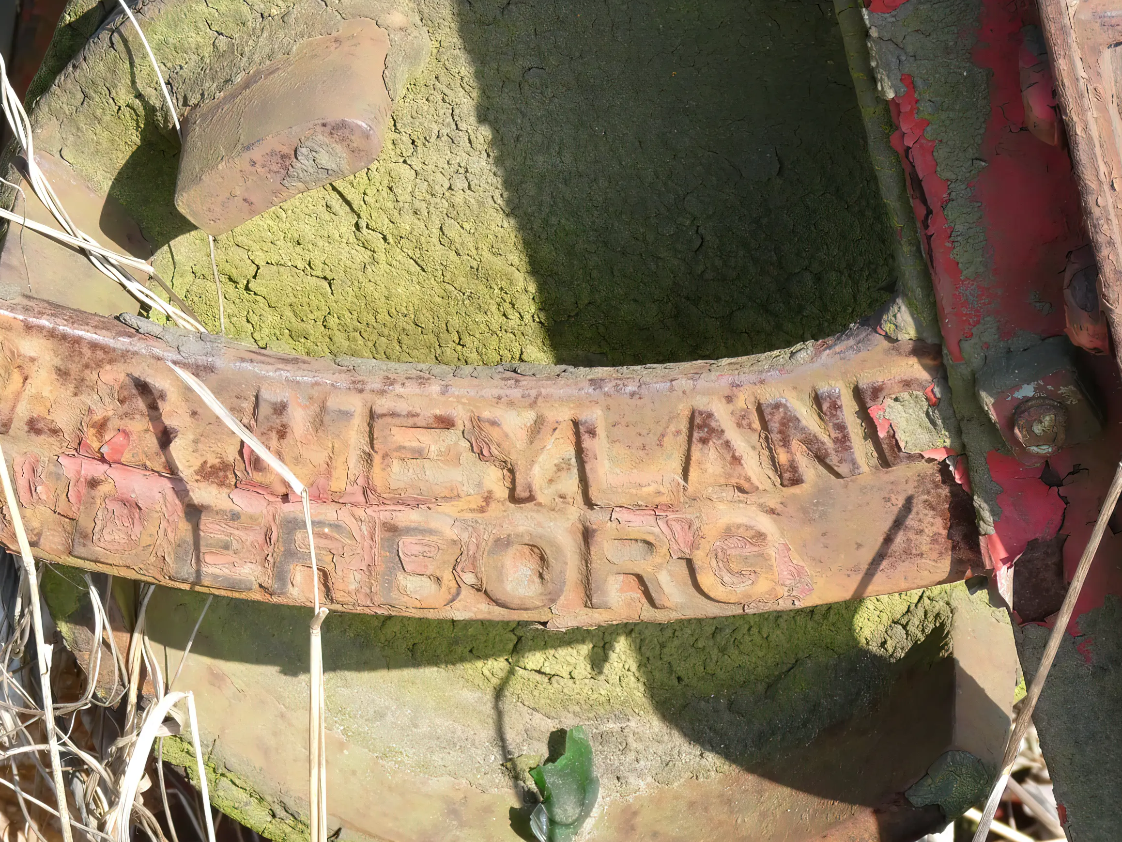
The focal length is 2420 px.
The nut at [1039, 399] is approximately 1 in in width.
